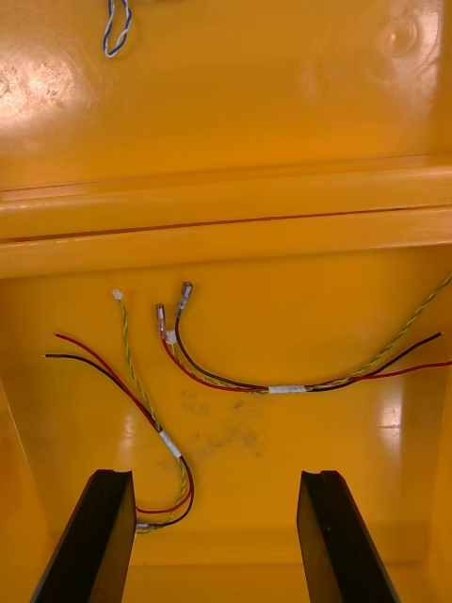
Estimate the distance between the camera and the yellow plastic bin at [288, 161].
0.200 m
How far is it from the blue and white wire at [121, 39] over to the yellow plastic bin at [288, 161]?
0.104 m
